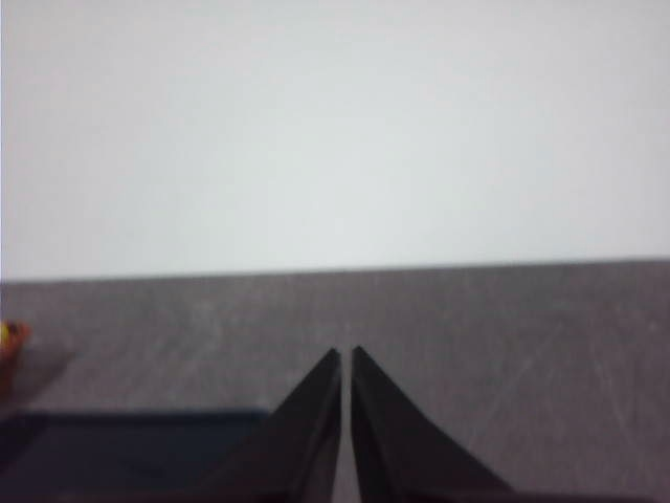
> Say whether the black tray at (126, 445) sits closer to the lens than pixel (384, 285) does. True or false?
true
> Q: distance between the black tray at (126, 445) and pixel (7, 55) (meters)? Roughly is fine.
0.60
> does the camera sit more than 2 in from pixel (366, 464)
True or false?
true
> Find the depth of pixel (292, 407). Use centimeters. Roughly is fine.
9
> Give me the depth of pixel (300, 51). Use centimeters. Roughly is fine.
66
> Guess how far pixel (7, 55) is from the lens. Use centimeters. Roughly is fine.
68
